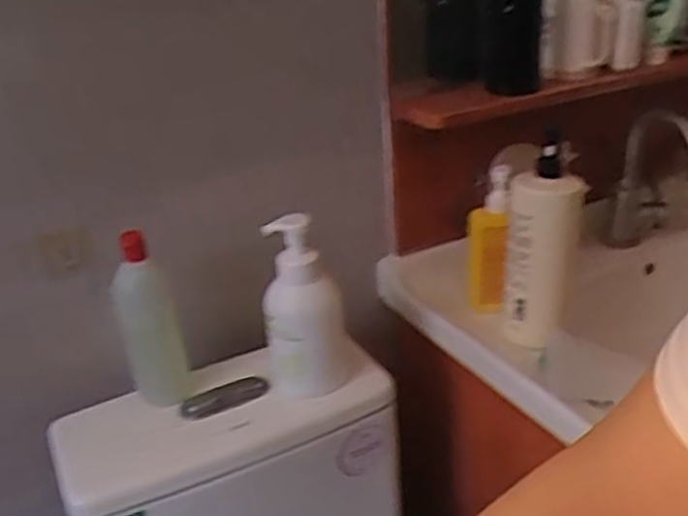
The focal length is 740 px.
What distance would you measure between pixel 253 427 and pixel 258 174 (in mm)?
294

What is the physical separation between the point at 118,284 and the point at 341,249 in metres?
0.39

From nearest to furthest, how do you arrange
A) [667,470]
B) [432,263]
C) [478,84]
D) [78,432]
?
[667,470] < [78,432] < [478,84] < [432,263]

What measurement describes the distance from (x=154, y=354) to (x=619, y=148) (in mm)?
734

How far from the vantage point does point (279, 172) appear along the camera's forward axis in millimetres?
910

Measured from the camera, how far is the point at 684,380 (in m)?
0.28

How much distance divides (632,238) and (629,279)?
0.07 m

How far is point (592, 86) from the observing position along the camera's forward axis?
0.99m

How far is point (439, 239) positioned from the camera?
109.0 cm

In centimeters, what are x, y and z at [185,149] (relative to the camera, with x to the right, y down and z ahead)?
(-17.9, -12.2, 83.2)

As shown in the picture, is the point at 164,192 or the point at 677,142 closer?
the point at 164,192

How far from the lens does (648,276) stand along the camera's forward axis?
1.17 metres

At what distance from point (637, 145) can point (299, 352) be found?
636 mm

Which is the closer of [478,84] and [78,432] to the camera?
[78,432]

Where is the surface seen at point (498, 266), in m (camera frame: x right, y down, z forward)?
(0.210, 0.011, 1.001)

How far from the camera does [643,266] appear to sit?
3.818 feet

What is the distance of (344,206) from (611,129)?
40.9cm

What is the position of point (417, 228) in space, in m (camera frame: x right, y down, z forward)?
(0.103, -0.042, 1.039)

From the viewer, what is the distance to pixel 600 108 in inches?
41.94

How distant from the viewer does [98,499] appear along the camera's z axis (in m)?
0.75

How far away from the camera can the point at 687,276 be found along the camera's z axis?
1195 millimetres

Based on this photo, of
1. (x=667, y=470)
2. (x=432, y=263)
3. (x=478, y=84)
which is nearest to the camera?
(x=667, y=470)

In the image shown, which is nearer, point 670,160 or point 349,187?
point 349,187
